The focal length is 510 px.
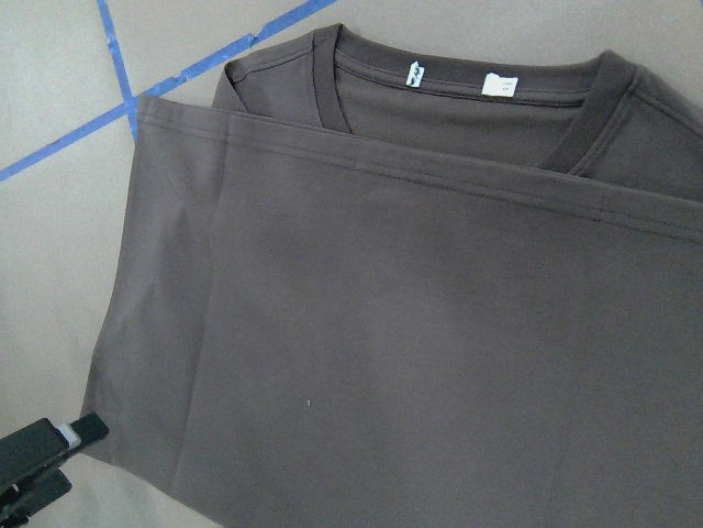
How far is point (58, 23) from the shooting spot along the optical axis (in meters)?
0.447

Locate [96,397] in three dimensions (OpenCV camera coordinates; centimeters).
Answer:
(-22.6, 11.9, 44.8)

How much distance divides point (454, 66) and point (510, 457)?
0.246 m

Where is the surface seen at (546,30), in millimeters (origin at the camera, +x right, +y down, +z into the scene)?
(114, -136, 298)

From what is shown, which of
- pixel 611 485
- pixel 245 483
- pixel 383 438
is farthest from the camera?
pixel 245 483

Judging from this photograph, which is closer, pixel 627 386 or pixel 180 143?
pixel 627 386

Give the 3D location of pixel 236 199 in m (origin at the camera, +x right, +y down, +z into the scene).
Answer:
(-0.088, -0.047, 0.384)

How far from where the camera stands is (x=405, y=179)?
0.334 metres

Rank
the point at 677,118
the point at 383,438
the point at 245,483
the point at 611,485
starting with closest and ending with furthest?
the point at 677,118 → the point at 611,485 → the point at 383,438 → the point at 245,483

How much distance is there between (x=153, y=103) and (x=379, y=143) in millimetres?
198

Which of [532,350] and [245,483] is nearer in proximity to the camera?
[532,350]

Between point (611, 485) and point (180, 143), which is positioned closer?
point (611, 485)

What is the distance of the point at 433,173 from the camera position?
12.88 inches

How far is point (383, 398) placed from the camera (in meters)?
0.346

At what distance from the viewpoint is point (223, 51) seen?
0.384 metres

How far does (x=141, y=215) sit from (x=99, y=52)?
0.476 ft

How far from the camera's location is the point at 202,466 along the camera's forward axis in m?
0.404

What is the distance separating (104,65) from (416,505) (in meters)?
0.424

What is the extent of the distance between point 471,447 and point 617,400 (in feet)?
0.300

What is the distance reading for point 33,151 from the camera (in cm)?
46.5

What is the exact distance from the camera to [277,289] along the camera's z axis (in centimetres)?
37.3

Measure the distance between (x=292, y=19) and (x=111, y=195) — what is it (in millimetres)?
212

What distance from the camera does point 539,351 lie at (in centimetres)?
30.7
